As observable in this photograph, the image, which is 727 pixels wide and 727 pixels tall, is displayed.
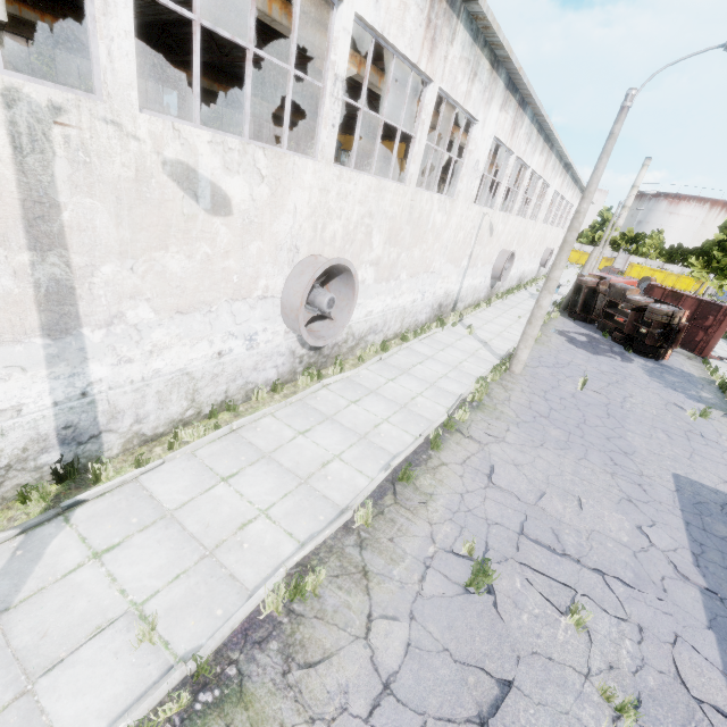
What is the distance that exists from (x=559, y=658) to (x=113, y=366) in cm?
775

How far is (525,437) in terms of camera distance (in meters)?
9.77

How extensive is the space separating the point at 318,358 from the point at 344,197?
4344 mm

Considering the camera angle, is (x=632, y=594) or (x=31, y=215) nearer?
(x=31, y=215)

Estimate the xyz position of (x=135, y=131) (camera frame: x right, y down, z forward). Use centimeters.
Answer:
(-301, -307, 481)

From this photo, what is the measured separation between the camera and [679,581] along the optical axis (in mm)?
6465

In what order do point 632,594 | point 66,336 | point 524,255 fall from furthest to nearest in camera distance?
1. point 524,255
2. point 632,594
3. point 66,336

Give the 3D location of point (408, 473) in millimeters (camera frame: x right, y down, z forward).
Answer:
(892, 2179, 7227)

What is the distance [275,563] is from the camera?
17.3ft

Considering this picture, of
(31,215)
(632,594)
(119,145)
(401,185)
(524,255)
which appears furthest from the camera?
(524,255)

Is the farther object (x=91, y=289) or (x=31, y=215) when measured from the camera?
(x=91, y=289)

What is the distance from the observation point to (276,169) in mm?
6844

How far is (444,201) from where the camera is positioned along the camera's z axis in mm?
13328

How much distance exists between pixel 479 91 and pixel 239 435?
13.3 metres

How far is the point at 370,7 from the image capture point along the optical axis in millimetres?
7152

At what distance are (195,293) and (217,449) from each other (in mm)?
3001

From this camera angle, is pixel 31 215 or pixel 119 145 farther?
pixel 119 145

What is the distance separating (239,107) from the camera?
2430 cm

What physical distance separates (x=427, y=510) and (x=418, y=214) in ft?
30.7

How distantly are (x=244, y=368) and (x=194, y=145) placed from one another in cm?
437

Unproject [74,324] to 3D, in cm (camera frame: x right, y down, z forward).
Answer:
(-406, -55, 511)

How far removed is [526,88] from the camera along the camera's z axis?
14516mm

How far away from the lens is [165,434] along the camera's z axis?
714 centimetres
